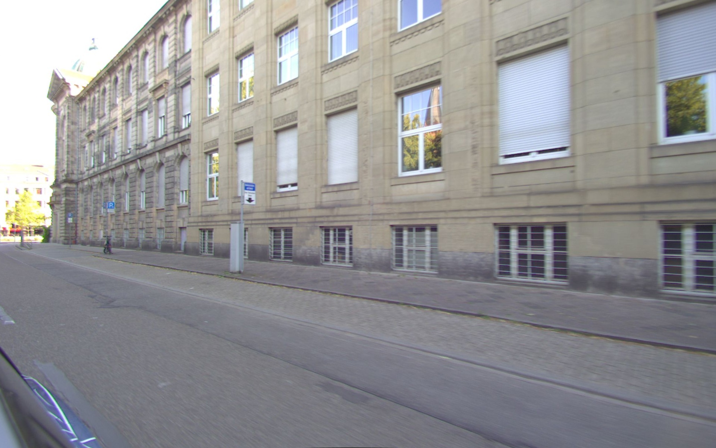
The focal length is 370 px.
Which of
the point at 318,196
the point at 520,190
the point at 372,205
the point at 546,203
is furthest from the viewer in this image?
the point at 318,196

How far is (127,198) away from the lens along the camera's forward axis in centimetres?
3033

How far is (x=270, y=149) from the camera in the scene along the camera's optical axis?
16411mm

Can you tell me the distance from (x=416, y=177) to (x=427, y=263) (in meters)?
2.54

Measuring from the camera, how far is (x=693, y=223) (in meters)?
7.08

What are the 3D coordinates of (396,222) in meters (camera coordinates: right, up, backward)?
(1.37, 0.00, -11.45)

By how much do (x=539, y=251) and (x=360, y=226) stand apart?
18.2 feet

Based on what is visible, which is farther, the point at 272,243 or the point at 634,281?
the point at 272,243

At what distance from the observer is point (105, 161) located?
33.5 metres

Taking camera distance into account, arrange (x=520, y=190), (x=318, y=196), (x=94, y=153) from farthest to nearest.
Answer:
1. (x=94, y=153)
2. (x=318, y=196)
3. (x=520, y=190)

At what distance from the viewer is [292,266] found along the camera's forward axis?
14.8m

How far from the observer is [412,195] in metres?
11.4

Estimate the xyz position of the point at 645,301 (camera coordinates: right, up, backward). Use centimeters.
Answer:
(576, -151, -731)

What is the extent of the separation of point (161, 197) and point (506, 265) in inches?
916

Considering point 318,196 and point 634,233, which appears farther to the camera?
point 318,196

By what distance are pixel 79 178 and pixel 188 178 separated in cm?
2697

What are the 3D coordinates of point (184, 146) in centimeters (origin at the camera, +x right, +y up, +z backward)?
(-1021, 447, -2253)

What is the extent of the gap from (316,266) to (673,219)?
33.4 feet

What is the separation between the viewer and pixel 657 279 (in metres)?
7.24

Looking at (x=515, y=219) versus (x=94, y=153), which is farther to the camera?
(x=94, y=153)

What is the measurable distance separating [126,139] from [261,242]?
21838 mm

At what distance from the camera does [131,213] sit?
93.0 ft

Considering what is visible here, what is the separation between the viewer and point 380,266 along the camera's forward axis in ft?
38.8
